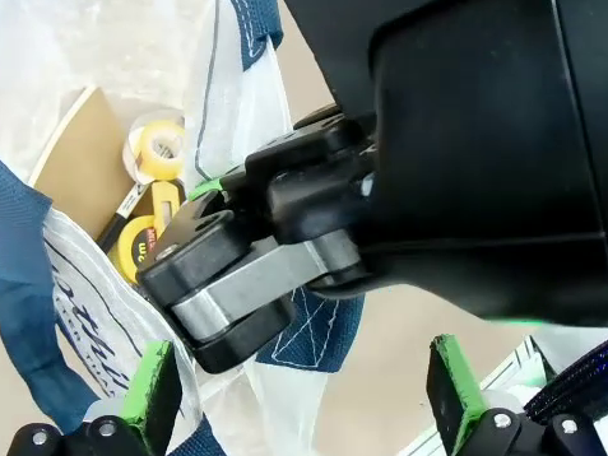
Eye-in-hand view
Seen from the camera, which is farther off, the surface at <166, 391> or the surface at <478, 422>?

The surface at <166, 391>.

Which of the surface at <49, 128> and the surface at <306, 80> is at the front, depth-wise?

The surface at <49, 128>.

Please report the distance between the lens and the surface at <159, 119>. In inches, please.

15.7 in.

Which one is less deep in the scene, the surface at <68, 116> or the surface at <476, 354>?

The surface at <68, 116>.

